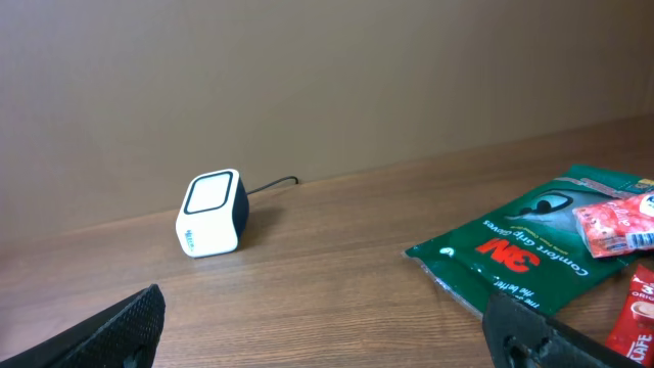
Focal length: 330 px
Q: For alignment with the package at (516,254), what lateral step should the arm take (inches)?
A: right by 7.4
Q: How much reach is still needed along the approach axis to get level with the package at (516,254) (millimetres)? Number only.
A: 196
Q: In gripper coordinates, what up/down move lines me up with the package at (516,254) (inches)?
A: down by 5.0
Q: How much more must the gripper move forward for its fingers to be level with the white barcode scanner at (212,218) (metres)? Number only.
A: 0.337
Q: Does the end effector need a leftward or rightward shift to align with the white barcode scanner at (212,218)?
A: left
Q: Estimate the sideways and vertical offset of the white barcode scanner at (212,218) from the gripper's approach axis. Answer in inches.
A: left by 6.4, down by 6.7
